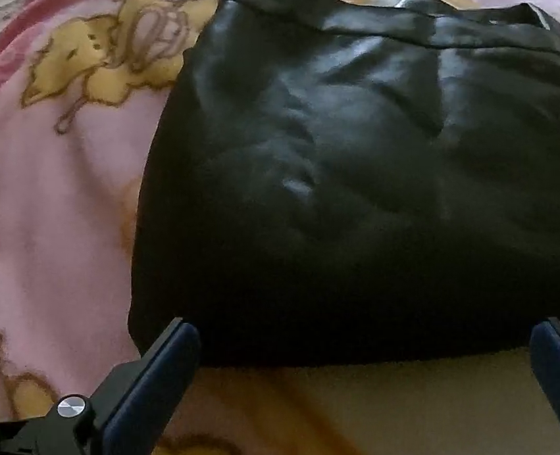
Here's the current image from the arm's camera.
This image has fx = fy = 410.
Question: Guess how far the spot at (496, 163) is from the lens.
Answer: 0.17 m

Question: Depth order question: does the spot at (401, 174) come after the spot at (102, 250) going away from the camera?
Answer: no

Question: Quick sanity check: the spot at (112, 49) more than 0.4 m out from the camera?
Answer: no

